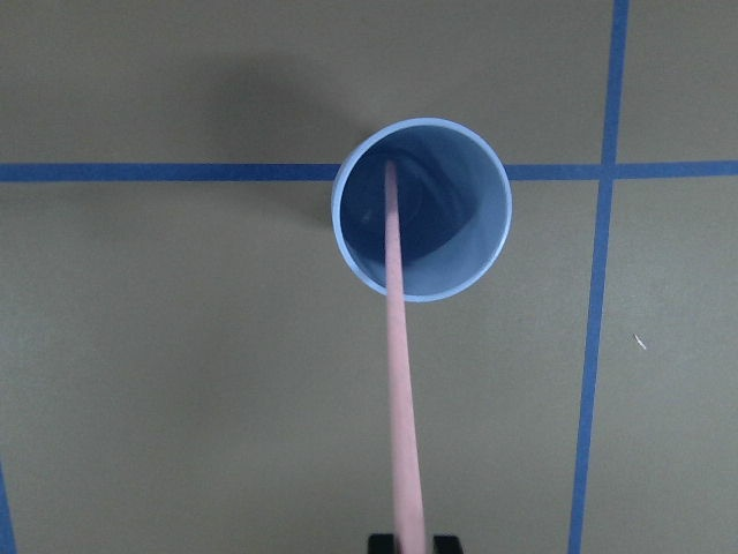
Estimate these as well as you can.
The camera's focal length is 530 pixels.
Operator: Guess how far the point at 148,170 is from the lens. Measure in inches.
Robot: about 12.1 inches
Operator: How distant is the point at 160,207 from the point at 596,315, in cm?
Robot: about 29.4 centimeters
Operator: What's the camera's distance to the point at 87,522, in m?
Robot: about 0.347 meters
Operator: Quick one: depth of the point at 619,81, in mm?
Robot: about 338 millimeters
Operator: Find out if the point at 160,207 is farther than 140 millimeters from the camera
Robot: yes
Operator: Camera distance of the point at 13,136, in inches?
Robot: about 11.6 inches
